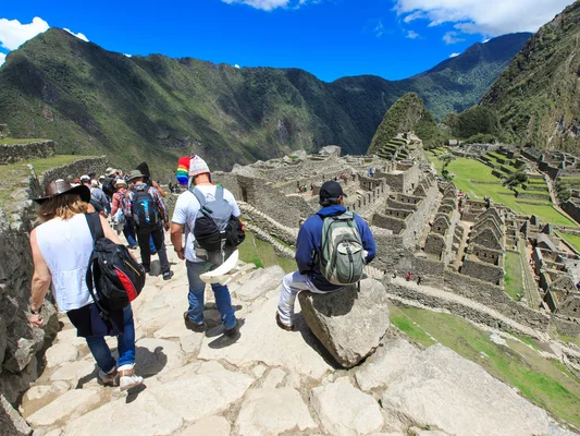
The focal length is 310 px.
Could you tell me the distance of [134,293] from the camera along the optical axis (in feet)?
9.01

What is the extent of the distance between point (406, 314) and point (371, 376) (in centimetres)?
1328

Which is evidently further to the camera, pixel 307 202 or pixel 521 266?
pixel 521 266

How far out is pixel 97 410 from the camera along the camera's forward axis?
114 inches

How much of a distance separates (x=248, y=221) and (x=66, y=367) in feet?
34.5

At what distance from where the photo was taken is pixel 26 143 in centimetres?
1428

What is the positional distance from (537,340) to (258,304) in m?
16.8

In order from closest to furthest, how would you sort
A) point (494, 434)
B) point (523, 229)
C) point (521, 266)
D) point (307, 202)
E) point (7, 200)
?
point (494, 434)
point (7, 200)
point (307, 202)
point (521, 266)
point (523, 229)

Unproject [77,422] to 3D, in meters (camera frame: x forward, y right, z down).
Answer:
(2.75, -1.95, 1.87)

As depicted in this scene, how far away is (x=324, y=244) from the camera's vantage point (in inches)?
125

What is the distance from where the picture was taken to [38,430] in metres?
2.66

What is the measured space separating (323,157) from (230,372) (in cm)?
2768

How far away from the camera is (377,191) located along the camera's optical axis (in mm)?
22679

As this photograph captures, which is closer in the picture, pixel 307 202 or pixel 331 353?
pixel 331 353

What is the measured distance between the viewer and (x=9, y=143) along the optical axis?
13.1 metres

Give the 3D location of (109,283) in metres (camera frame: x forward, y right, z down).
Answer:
(2.66, -1.60, 0.58)

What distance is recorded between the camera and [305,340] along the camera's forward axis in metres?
4.00

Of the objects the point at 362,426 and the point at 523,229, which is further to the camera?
the point at 523,229

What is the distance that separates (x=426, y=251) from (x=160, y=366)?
730 inches

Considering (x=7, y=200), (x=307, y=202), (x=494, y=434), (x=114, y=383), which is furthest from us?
(x=307, y=202)

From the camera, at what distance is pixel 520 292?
18.2m

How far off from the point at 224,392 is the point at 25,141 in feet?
61.7

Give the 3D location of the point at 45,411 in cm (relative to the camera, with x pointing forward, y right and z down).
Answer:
(288, -236, 186)
